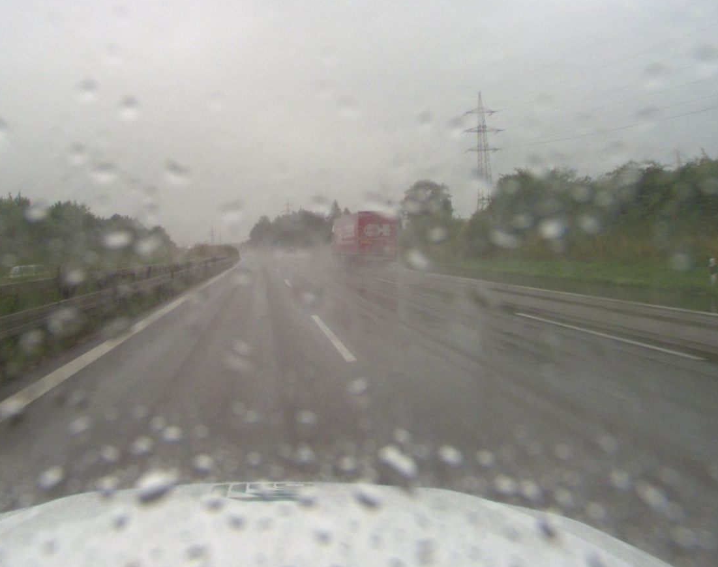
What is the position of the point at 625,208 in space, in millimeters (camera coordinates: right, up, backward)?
(13748, 4082, -36841)

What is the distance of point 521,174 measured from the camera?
169 feet

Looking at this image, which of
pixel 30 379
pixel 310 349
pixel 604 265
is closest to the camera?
pixel 30 379

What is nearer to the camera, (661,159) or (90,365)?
(90,365)

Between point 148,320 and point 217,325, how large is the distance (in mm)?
2139

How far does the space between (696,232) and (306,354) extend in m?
24.8

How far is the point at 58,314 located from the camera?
1001 cm

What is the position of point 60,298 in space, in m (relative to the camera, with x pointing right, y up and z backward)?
(-5.67, -0.30, -11.12)

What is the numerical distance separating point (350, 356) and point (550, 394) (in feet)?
10.0

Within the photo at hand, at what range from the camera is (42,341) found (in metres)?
9.59

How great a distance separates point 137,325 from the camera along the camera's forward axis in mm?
12810

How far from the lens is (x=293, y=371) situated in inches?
319

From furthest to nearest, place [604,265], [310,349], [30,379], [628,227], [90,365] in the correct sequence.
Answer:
[628,227], [604,265], [310,349], [90,365], [30,379]

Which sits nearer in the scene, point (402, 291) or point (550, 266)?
point (550, 266)

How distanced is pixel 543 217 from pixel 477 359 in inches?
1564

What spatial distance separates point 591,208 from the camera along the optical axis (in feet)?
136

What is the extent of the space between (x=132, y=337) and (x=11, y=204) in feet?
242

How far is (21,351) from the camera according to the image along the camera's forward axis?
833cm

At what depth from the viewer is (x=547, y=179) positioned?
46.3 m

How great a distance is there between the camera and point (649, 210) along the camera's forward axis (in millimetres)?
34041

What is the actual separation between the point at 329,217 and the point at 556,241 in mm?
14047

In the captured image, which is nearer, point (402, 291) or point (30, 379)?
point (30, 379)

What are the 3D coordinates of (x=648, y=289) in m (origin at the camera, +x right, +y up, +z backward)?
(9.83, -0.12, -24.51)
